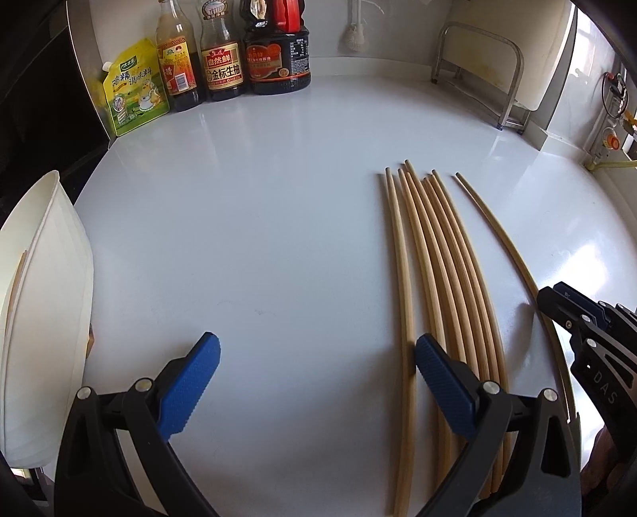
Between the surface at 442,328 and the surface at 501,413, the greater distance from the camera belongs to the surface at 442,328.
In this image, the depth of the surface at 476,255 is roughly 14.8 cm.
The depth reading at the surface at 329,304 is 13.3 cm.
